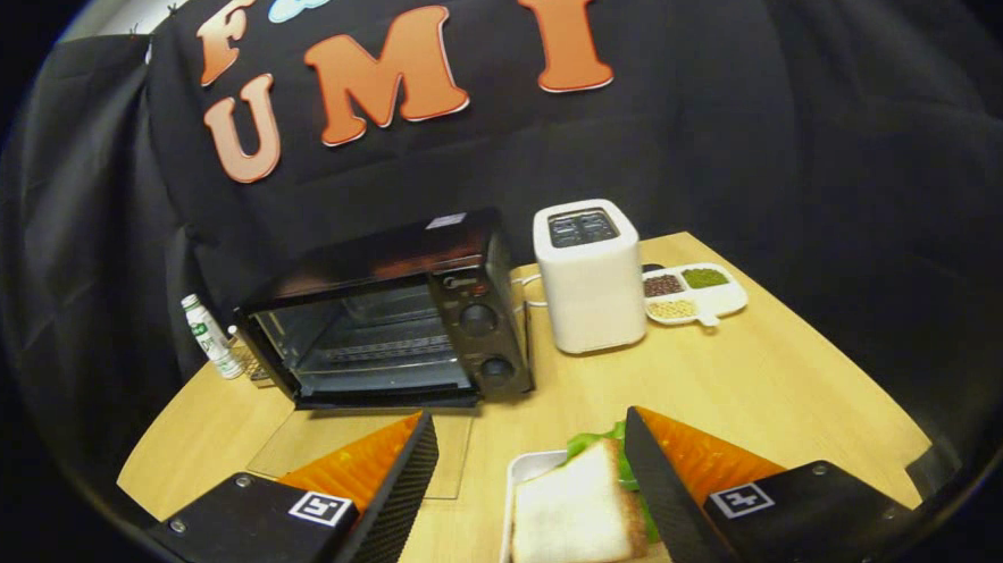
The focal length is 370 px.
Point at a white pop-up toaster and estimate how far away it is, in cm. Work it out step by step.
Pixel: (588, 276)
Opposite edges: (542, 284), (641, 268)
Apparent span = √((641 − 542)² + (284 − 268)²) = 100 px
Actual span ≈ 11.3 cm
Depth = focal length × actual span ÷ apparent span = 370 × 11.3 ÷ 100 = 41.8 cm
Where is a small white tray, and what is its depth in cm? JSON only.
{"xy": [534, 465], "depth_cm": 26.3}
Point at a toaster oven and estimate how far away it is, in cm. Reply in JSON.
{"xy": [394, 317], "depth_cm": 53.7}
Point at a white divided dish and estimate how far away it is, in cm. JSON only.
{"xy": [696, 292], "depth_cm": 46.6}
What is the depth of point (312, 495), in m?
0.065
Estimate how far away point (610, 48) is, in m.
0.615
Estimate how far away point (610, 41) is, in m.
0.608
